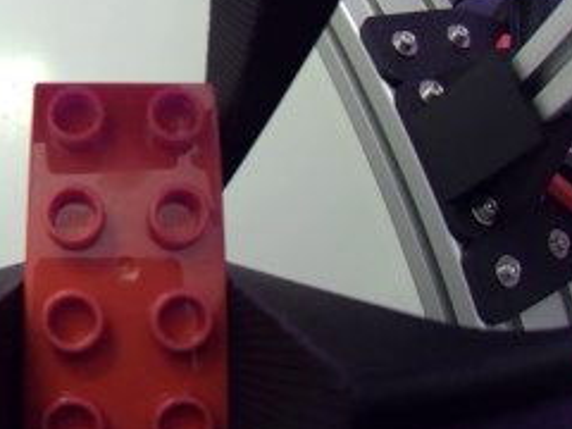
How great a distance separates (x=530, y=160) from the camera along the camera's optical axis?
0.692 feet

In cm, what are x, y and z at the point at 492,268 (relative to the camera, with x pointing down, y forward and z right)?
(2.6, 22.9, 9.3)

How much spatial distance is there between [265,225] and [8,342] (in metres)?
0.18

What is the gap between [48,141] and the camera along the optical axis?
8.1cm

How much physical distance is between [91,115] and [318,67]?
0.747 feet

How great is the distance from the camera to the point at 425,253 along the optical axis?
25.6cm

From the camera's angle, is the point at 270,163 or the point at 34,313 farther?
the point at 270,163

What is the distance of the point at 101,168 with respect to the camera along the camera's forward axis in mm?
83

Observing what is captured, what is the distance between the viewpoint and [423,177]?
0.24 metres

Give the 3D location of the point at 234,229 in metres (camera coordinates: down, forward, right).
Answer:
(0.007, 0.247, -0.023)

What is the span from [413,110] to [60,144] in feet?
0.64

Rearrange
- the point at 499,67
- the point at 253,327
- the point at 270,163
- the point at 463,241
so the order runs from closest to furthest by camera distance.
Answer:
the point at 253,327, the point at 499,67, the point at 463,241, the point at 270,163

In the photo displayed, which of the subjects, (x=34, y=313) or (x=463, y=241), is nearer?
(x=34, y=313)

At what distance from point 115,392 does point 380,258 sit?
201 millimetres

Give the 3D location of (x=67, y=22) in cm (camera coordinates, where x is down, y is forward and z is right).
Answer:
(-10.2, 25.7, -11.3)

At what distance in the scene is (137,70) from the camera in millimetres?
259

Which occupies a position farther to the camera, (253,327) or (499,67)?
(499,67)

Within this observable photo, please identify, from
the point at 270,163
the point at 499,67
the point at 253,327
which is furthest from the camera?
the point at 270,163

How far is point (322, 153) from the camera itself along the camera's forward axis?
276mm

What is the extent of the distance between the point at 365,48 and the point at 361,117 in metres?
0.04

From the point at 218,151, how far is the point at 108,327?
0.04 meters

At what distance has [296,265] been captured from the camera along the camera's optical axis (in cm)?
25.0

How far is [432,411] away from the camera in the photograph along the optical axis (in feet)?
0.15
